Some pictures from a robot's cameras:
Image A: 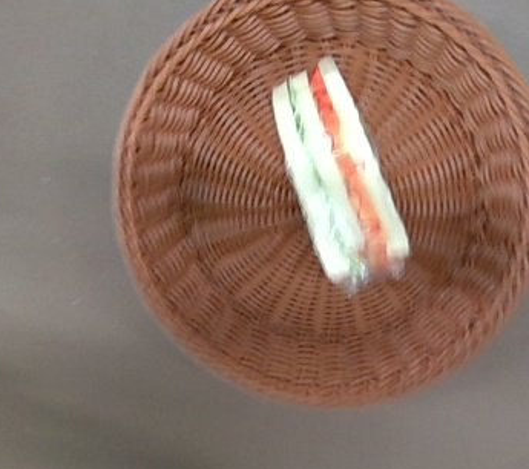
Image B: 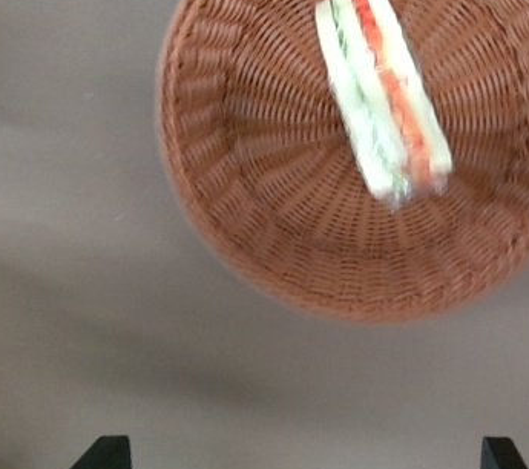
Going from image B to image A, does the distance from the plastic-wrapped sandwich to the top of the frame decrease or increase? increase
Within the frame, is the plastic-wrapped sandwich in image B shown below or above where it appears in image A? above
